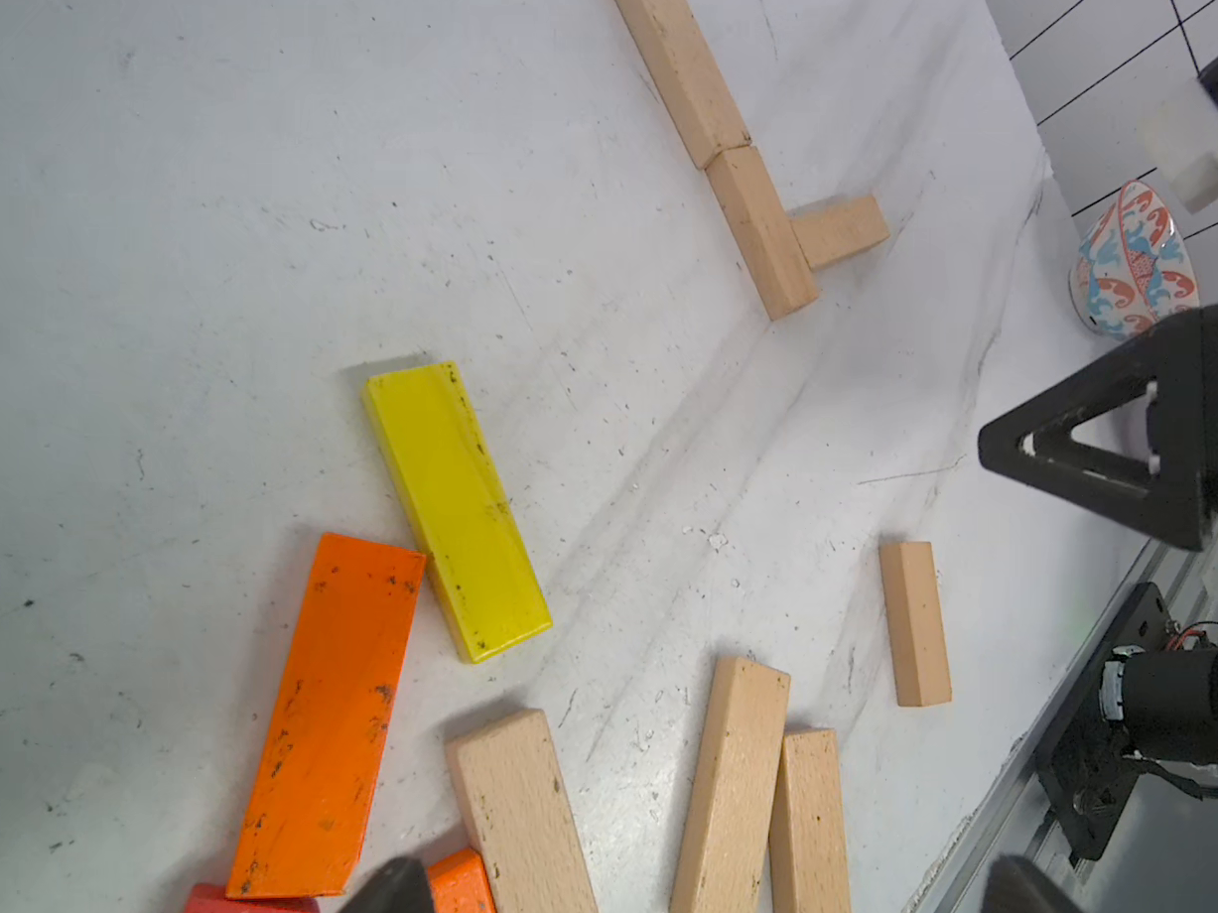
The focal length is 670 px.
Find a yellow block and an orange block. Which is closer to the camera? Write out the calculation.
Yellow block: at (445, 473), depth ≈ 21.1 cm
Orange block: at (306, 821), depth ≈ 17.5 cm
Depths: 17.5 < 21.1
Answer: orange block
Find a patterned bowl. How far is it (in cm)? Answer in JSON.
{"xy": [1133, 284], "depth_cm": 47.0}
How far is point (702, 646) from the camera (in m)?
0.27
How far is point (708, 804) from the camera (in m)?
0.24
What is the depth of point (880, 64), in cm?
42.3
